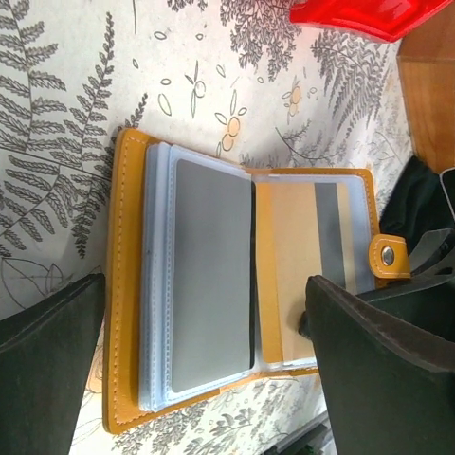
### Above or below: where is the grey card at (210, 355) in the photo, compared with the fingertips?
below

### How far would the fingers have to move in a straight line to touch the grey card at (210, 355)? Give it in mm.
31 mm

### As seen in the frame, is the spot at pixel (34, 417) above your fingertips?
no

